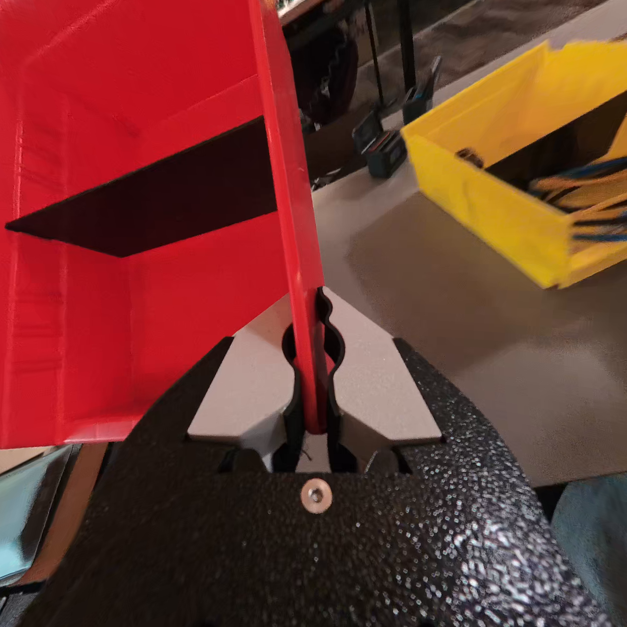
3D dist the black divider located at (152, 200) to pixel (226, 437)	16.6 cm
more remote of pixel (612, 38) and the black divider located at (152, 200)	Pixel (612, 38)
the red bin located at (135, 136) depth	25.0 cm
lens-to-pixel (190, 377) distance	7.9 cm
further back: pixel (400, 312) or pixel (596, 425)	Pixel (400, 312)
